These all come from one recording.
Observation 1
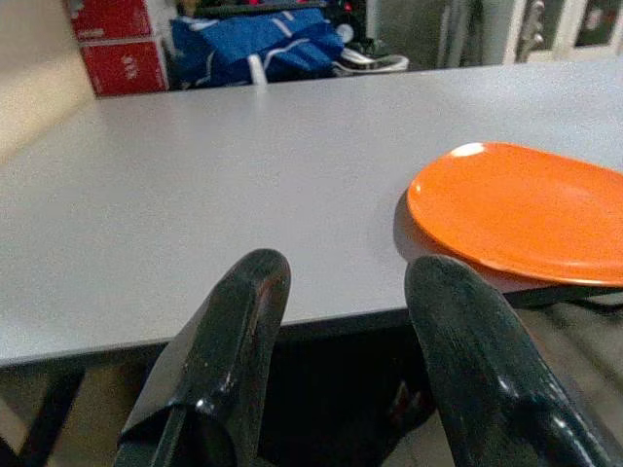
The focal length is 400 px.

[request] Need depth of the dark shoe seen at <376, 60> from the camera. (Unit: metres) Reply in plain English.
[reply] About 0.944 metres.
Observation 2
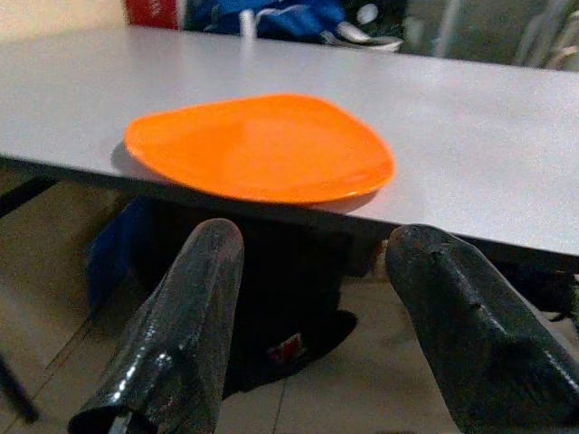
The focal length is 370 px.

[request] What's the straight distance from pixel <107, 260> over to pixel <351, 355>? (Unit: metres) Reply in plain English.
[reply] About 0.715 metres apart.
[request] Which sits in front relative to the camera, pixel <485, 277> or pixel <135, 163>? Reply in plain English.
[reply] pixel <485, 277>
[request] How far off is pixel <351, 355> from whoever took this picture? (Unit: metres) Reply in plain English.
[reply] Depth: 0.946 metres.
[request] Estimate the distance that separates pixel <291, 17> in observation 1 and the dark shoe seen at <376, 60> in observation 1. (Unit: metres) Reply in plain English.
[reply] Close to 0.220 metres.
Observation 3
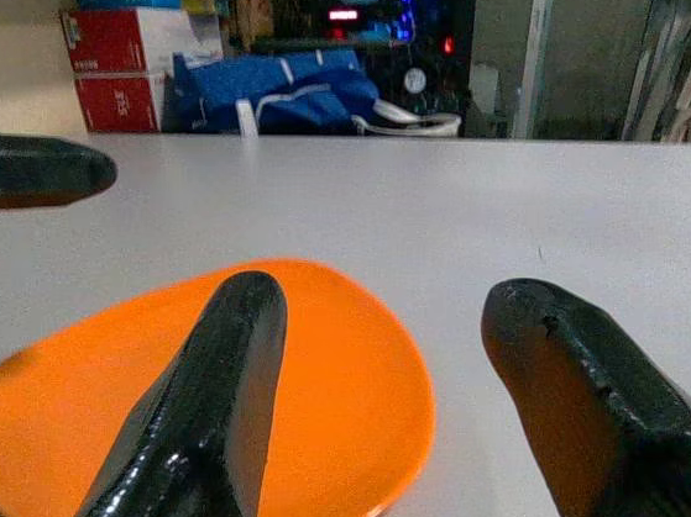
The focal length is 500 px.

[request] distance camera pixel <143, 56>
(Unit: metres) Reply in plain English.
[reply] Looks like 0.891 metres.
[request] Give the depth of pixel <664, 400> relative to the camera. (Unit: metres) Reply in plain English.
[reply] 0.064 metres, roughly.
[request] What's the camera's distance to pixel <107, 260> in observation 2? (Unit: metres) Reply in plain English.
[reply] Somewhere near 1.018 metres.
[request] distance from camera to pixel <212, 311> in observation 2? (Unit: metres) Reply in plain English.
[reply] Looks like 0.067 metres.
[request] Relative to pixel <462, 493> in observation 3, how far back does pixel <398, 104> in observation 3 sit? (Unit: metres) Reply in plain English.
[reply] 0.869 metres.
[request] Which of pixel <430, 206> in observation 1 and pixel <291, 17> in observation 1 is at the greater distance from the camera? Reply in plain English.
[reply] Pixel <291, 17> in observation 1, it's more distant.
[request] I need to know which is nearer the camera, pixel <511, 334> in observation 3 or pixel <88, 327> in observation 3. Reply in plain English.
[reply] Pixel <511, 334> in observation 3 is closer.
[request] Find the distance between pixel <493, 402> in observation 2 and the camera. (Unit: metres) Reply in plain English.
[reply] I'd estimate 0.062 metres.
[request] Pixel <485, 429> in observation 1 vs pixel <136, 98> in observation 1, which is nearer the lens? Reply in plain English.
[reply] Pixel <485, 429> in observation 1 is closest.
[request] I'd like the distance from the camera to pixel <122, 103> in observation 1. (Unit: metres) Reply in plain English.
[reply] Somewhere near 0.766 metres.
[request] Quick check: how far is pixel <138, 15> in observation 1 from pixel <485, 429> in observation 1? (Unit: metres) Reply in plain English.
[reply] approx 0.941 metres
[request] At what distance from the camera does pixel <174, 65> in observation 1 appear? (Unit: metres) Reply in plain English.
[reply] Its depth is about 0.876 metres.
